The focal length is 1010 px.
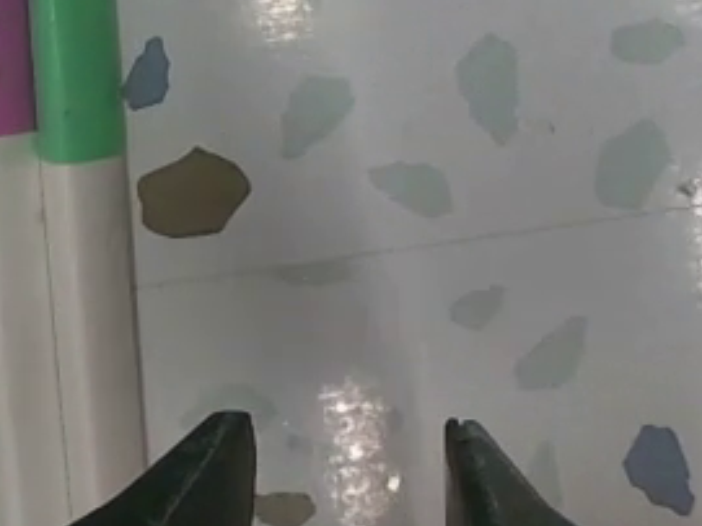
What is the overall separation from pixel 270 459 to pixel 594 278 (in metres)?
0.066

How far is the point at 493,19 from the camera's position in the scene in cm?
16.0

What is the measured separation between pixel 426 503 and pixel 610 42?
88 mm

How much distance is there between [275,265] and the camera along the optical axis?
173mm

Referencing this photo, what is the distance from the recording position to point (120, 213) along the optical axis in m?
0.169

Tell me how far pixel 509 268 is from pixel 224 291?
49 mm

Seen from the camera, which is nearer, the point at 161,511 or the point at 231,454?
the point at 161,511

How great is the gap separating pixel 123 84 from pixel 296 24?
0.030 m

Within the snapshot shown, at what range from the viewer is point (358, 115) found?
0.165m

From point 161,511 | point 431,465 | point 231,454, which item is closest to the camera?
point 161,511

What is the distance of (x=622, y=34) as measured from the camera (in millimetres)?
159

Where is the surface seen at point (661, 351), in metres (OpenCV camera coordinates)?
(0.055, 0.015, 0.175)

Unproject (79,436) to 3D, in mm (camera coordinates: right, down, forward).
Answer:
(-46, 30, 174)

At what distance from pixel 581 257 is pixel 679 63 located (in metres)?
0.036

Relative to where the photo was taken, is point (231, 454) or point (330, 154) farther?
point (330, 154)

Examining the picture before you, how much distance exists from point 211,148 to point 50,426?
0.183ft

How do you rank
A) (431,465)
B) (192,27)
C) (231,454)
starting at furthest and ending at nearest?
(431,465)
(192,27)
(231,454)

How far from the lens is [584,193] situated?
0.548 feet

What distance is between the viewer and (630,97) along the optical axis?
0.162m

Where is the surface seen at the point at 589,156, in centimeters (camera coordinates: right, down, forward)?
(3.9, -1.8, 16.5)

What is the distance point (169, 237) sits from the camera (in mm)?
173

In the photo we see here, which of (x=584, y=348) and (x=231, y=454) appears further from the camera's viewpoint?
(x=584, y=348)

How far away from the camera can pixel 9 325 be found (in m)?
0.172
